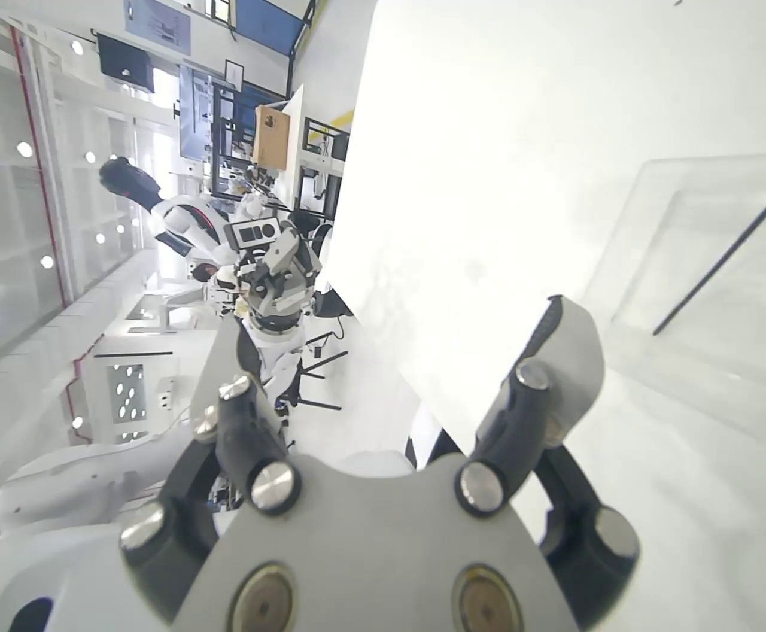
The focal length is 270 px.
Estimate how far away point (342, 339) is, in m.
2.47
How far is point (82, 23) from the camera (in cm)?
324.5
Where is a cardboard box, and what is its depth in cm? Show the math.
Position in the image: (272, 124)
Edges: (268, 167), (273, 109)
Size in the image = sqrt((273 - 268)^2 + (167 - 109)^2) = 58 px
Real size ≈ 28.4 cm
Depth = focal length * real size / size in the image = 270 * 28.4 / 58 = 132.2 cm
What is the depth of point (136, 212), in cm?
467.4
